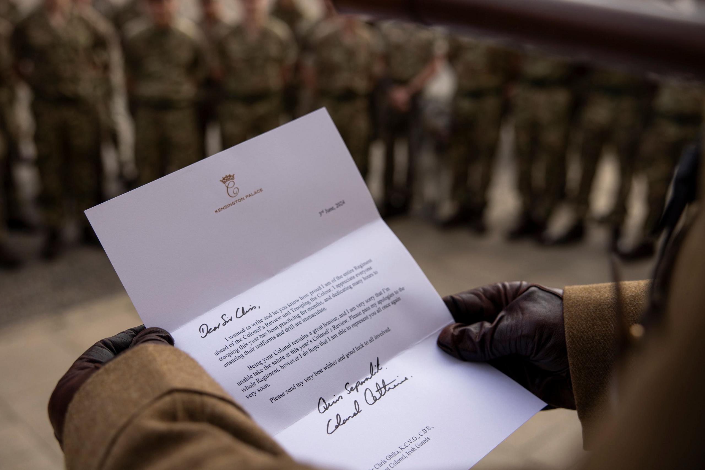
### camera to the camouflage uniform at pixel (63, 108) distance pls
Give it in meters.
roughly 4.72 meters

